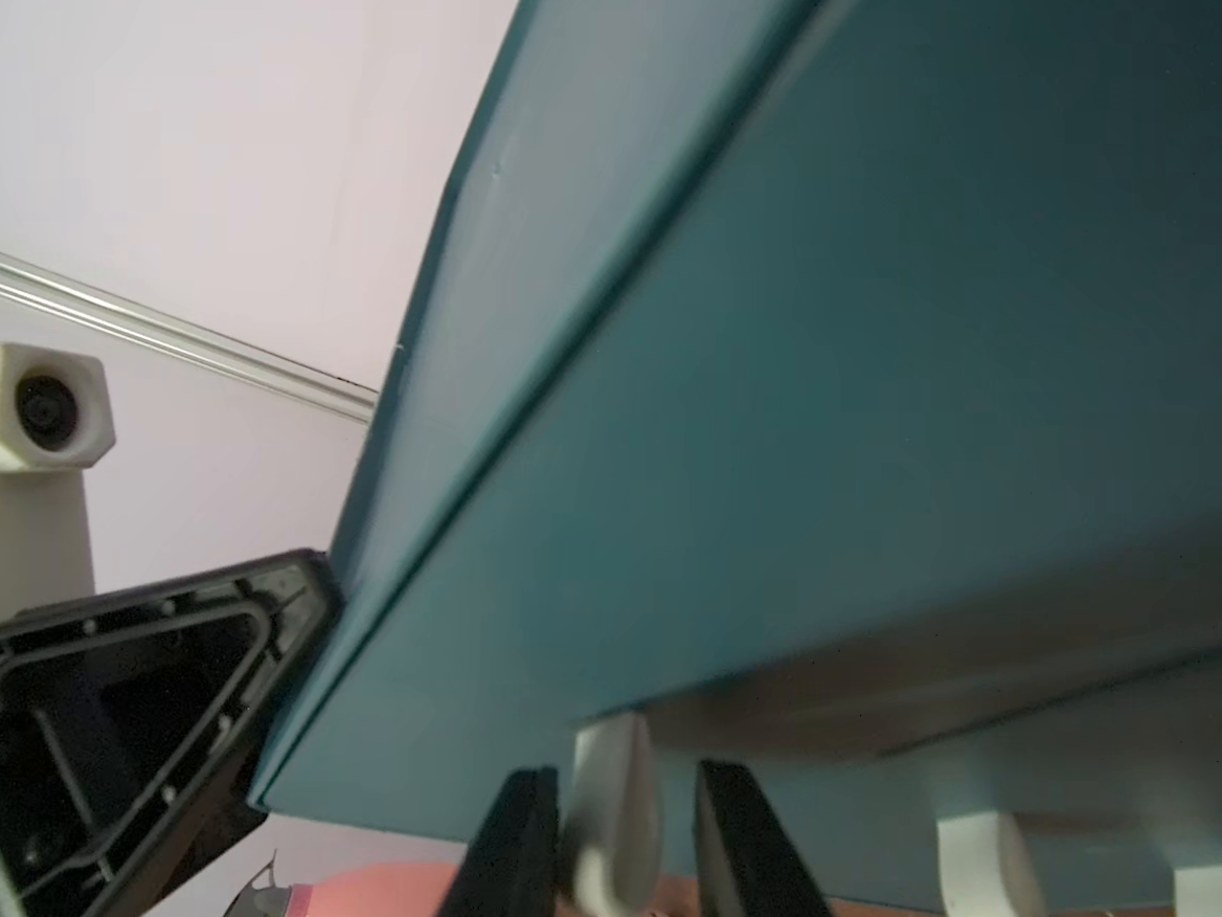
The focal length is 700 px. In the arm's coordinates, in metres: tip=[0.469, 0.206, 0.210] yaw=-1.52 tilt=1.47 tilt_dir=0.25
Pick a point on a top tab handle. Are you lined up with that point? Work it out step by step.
Top tab handle: pixel (613, 822)
Where the gripper would land, going straight down: (954, 901)
Offset right in the image ≈ 0.009 m (measured parallel to the ground, though from here the point appears left of the landing spot)
Offset up in the image ≈ -0.005 m (measured parallel to the ground, though from here the point appears above the landing spot)
Image right, in the arm's axes = (cos(yaw), sin(yaw)) = (cos(-1.52), sin(-1.52)) = (0.051, -0.999)
Image up, in the arm's axes = (-sin(yaw), cos(yaw)) = (0.999, 0.051)
Move = offset right × image right + offset up × image up = 0.009 × (0.051, -0.999) + (-0.005) × (0.999, 0.051) = (-0.005, -0.009) m
Goal = tip + move = (0.469, 0.206) + (-0.005, -0.009) = (0.464, 0.197) m
Distance to move = √((-0.005)² + (-0.009)²) = 0.010 m
Lined up (within 0.02 m)? 0.010 < 0.02, so yes
